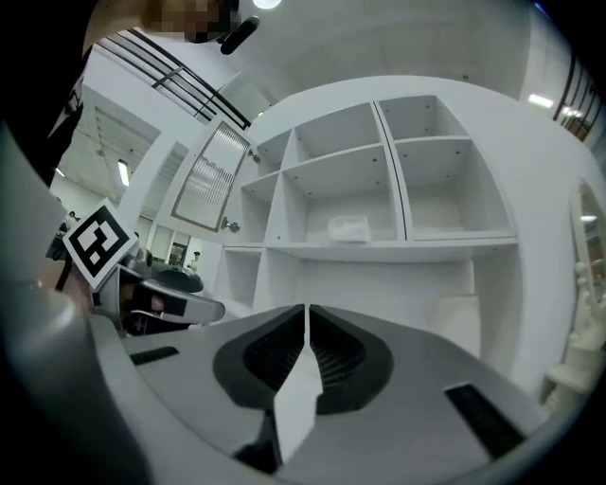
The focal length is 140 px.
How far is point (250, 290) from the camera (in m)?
0.721
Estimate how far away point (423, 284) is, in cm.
40.2
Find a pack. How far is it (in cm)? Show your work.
Pixel: (349, 228)
Edge pixels: (327, 229), (369, 229)
Apparent size = 369 - 327 = 42 px
Actual size ≈ 10.3 cm
Depth = focal length * actual size / apparent size = 140 * 10.3 / 42 = 34.3 cm
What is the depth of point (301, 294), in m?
0.627
